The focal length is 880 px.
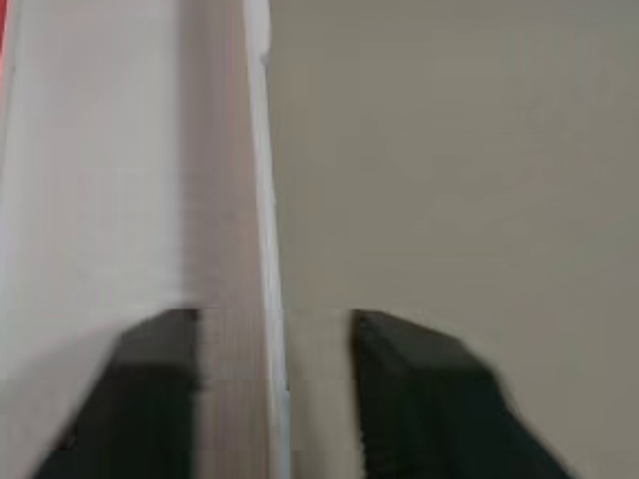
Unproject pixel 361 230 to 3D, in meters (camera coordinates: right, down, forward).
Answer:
(0.006, -0.001, 0.124)

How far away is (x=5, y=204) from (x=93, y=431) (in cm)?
6.5

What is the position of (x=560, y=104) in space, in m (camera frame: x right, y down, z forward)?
(0.038, -0.022, 0.147)

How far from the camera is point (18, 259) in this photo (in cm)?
12.4

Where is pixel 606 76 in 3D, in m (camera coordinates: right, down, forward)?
(0.047, -0.027, 0.152)

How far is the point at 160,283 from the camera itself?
4.92 inches

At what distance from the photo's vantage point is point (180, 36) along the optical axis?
15.0cm

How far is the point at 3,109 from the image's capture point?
136mm

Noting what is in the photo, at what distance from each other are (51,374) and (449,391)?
0.191 ft

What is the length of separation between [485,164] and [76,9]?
74mm

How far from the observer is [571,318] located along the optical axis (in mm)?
125

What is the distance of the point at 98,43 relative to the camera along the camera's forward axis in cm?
14.7

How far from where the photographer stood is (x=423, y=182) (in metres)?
0.132

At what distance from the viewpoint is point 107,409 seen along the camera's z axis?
0.076 m

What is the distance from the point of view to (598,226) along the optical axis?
0.136 metres

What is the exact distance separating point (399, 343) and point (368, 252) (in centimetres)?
2.3

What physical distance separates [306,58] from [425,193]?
1.14 inches

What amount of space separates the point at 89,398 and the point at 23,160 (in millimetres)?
66
